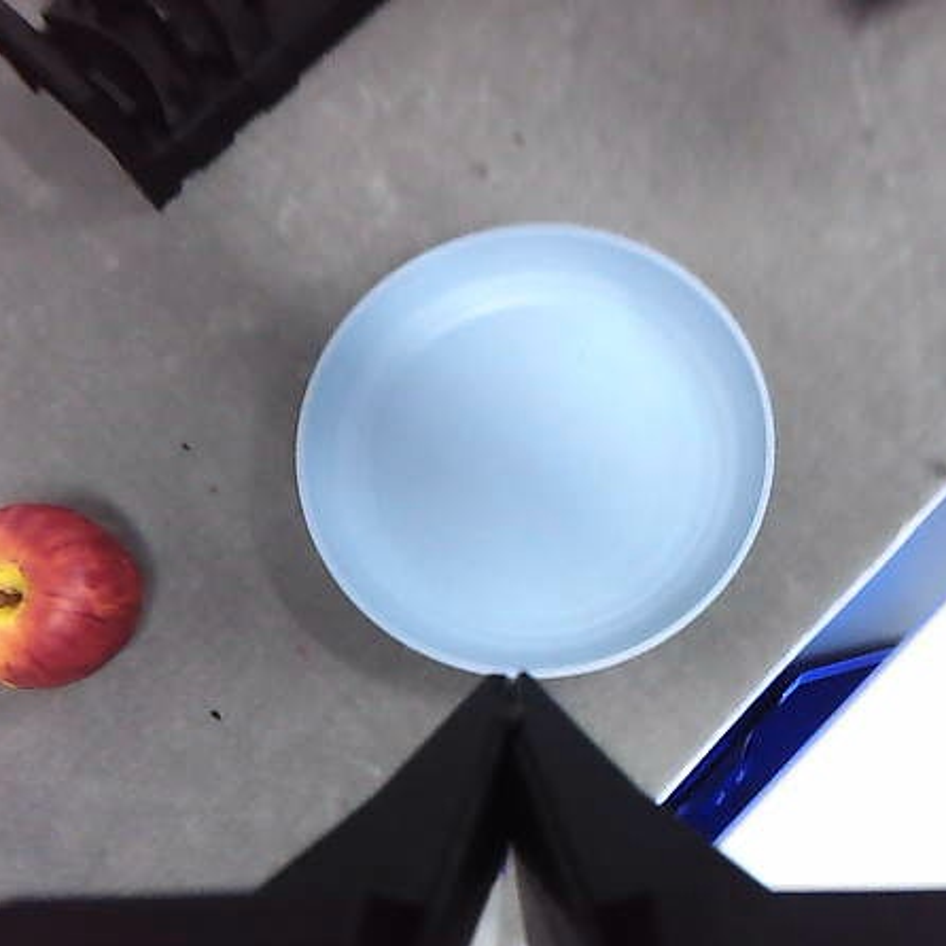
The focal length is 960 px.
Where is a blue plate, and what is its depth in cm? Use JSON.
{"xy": [537, 425], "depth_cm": 41.7}
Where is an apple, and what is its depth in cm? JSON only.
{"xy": [32, 599], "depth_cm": 36.2}
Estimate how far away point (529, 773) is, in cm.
10.1
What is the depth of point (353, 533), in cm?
40.5
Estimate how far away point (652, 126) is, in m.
0.461
